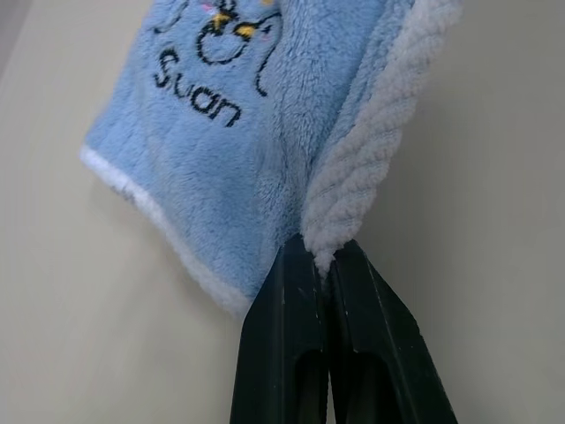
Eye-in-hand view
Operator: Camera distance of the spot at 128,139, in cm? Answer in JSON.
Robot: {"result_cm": 13.7}
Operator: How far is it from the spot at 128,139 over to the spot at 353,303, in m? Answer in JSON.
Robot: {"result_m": 0.113}
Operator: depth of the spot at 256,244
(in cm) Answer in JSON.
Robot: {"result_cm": 10.2}
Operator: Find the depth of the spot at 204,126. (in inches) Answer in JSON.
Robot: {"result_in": 4.7}
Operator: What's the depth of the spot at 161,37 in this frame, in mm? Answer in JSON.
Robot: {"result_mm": 131}
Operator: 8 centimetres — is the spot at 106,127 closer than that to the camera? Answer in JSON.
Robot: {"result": false}
